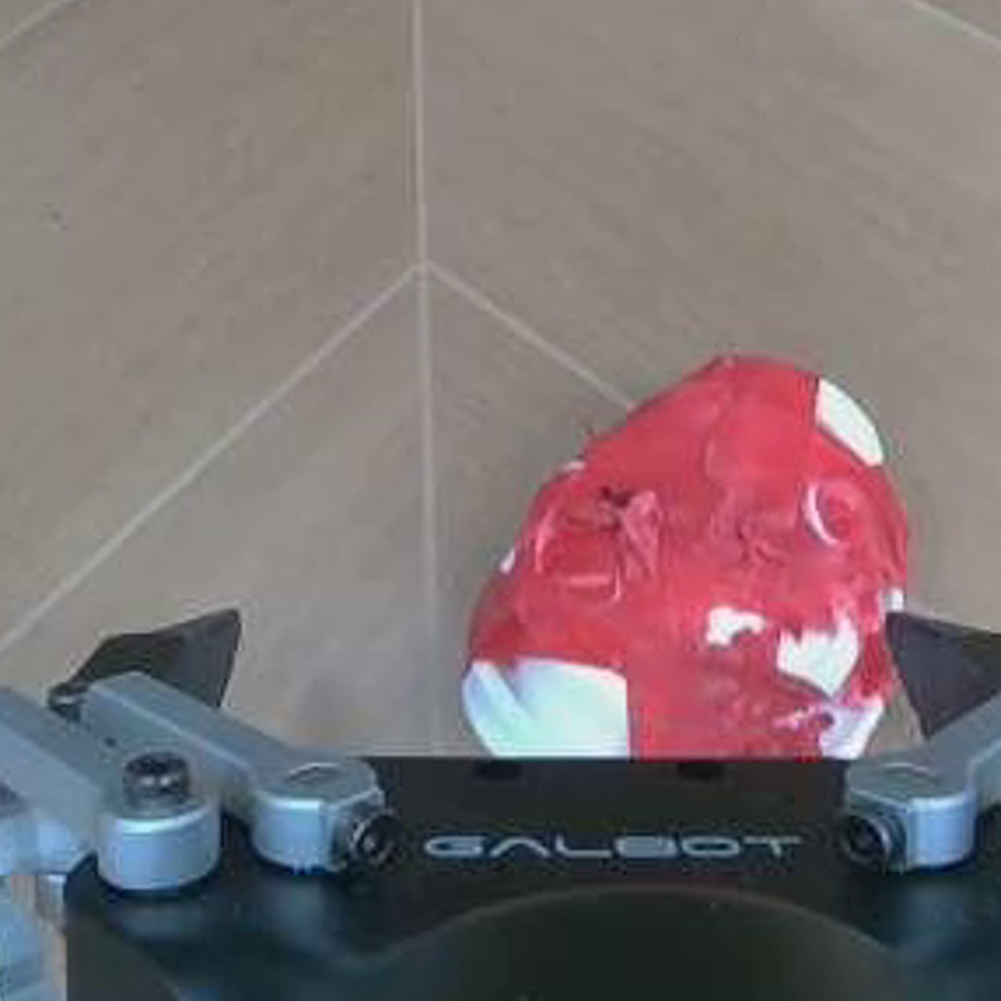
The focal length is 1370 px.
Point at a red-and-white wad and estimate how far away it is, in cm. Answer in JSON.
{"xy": [691, 593], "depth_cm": 22.3}
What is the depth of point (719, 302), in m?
0.305
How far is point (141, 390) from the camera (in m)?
0.303
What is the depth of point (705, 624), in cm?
22.1
